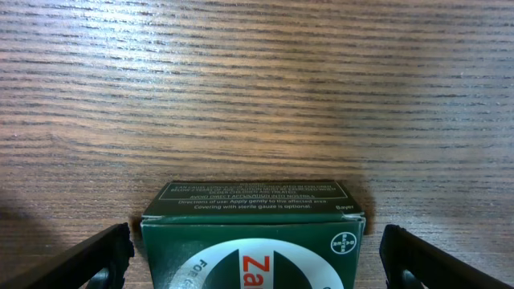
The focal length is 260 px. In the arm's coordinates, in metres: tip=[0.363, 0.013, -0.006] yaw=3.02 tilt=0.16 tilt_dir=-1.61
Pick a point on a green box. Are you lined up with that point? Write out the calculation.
Green box: pixel (263, 235)
Spot straight below the gripper: (255, 237)
Error right in the image ≈ 0.002 m
Error up in the image ≈ 0.014 m
Image right, in the arm's axes = (cos(yaw), sin(yaw)) = (cos(3.02), sin(3.02)) = (-0.993, 0.121)
Image up, in the arm's axes = (-sin(yaw), cos(yaw)) = (-0.121, -0.993)
Move = error right · image right + error up · image up = 0.002 · (-0.993, 0.121) + 0.014 · (-0.121, -0.993) = (-0.004, -0.014) m
New position = tip + move = (0.363, 0.013) + (-0.004, -0.014) = (0.359, -0.001) m
Length of the move = √((-0.004)² + (-0.014)²) = 0.015 m
Lined up (within 0.02 m)? 0.015 < 0.02, so yes
